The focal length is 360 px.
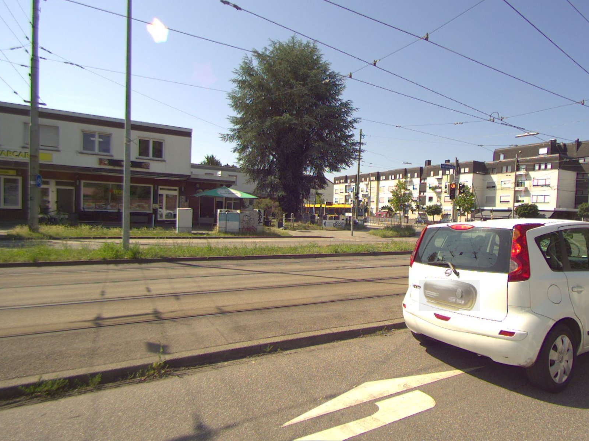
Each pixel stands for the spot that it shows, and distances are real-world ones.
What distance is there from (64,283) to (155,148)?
2536cm

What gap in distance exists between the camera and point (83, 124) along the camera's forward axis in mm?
24301

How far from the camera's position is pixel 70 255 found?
933 cm

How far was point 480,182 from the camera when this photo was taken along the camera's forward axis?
234 feet

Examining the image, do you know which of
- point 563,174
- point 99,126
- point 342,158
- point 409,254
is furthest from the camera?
point 563,174

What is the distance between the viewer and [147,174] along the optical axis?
26.9 metres

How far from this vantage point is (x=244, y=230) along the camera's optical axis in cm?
2295

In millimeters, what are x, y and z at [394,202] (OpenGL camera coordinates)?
(21152, 3613, -75358)

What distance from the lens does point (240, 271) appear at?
29.2ft

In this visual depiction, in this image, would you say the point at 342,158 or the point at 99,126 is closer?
the point at 99,126

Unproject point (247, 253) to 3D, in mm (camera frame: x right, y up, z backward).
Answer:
(-1409, -976, -11222)

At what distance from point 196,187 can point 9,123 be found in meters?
12.2

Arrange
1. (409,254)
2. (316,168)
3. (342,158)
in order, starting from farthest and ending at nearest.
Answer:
1. (342,158)
2. (316,168)
3. (409,254)

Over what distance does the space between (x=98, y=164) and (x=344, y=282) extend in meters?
22.4

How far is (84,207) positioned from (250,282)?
23.2 m

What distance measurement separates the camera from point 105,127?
81.5 feet

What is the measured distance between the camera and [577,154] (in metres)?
61.2

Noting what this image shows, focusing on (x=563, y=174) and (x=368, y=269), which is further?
(x=563, y=174)

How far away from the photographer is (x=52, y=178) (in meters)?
26.1

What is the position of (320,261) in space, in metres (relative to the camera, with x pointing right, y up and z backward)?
(0.77, -1.18, -10.72)

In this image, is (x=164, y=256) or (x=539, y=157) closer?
(x=164, y=256)

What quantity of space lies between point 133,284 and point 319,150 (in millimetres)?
30375

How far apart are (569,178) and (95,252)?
246ft
